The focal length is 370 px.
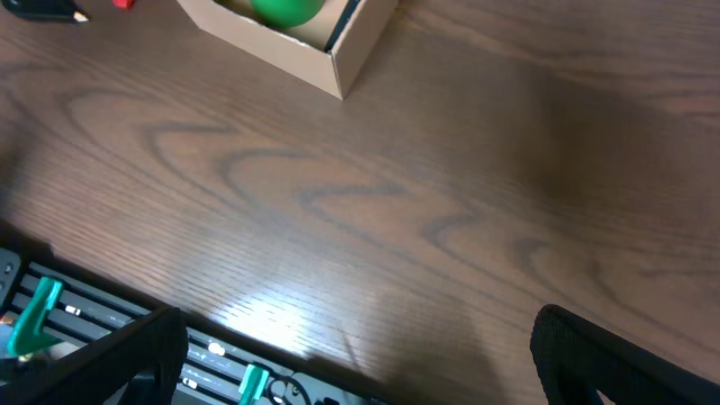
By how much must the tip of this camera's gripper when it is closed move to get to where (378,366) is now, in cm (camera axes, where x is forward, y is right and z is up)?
(27.5, 2.3, -13.3)

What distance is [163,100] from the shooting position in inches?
16.25

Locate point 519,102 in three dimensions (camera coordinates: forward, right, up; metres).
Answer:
(0.395, 0.177, 0.106)

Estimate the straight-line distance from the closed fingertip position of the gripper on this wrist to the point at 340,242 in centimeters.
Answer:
29.2

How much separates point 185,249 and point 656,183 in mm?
505

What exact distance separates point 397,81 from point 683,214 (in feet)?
1.078

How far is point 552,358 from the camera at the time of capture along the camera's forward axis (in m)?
0.085

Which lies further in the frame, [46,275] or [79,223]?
[79,223]

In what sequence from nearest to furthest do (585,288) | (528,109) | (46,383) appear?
(46,383)
(585,288)
(528,109)

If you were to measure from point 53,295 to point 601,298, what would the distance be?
0.555 metres

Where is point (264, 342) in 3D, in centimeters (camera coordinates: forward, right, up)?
(37.8, -9.5, -14.7)

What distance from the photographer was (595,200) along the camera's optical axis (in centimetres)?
38.0

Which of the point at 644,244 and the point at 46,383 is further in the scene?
the point at 644,244

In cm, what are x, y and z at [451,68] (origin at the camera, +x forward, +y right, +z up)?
(40.3, 10.5, 14.7)

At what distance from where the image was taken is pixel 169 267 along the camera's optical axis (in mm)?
391

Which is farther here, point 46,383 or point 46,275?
point 46,275

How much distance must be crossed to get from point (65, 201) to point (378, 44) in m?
0.392

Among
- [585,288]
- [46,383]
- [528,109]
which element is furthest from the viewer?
[528,109]

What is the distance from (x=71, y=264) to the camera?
395 mm

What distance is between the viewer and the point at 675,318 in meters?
0.363

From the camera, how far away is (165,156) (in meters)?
0.405

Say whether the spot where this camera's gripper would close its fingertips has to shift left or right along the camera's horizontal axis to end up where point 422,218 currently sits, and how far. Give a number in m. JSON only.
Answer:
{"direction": "right", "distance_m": 0.070}

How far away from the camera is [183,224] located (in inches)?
15.56

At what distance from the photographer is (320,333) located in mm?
376

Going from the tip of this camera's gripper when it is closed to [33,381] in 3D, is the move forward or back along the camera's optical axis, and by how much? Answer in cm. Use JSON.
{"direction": "back", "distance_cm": 3.6}

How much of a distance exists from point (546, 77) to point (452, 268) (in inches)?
9.18

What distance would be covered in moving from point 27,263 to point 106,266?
0.074 metres
